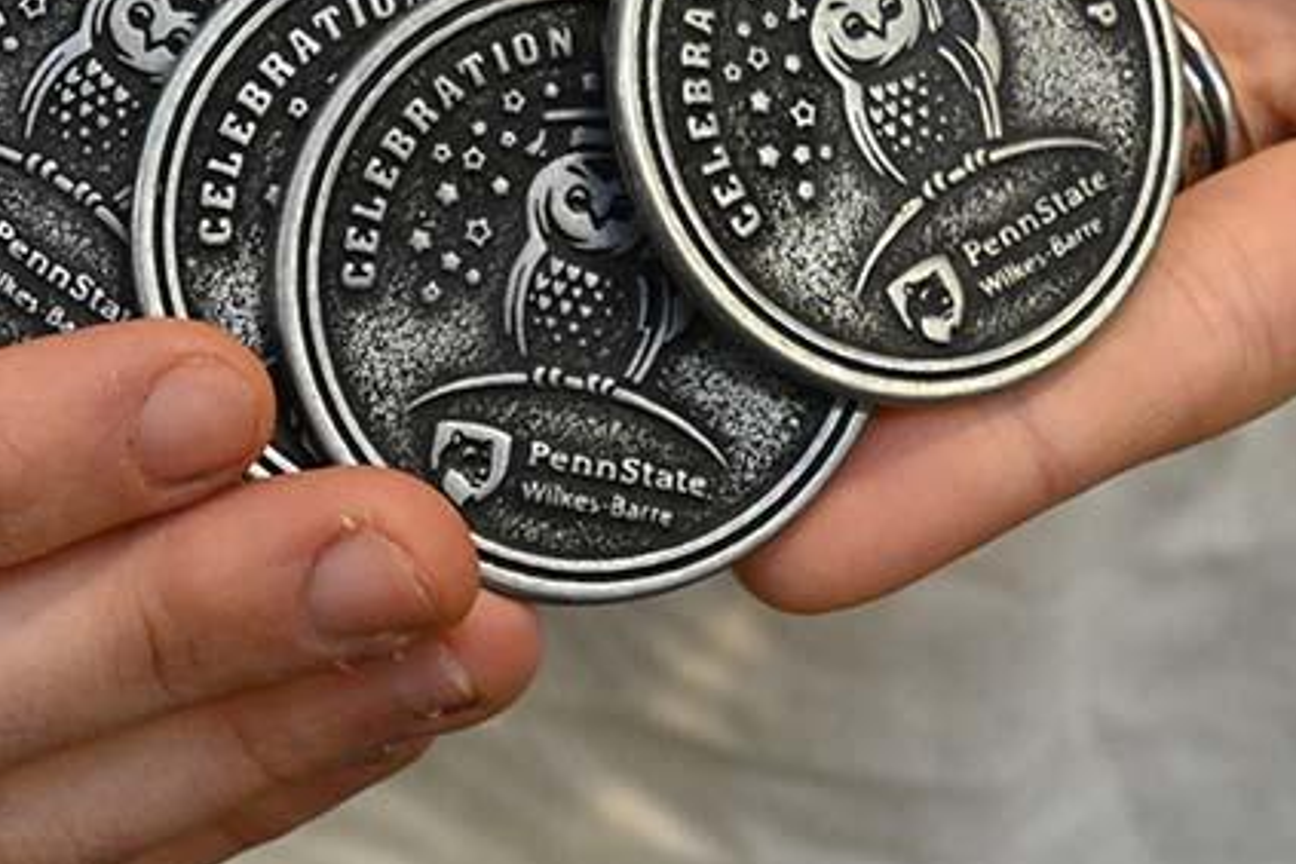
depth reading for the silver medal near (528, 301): 346 mm
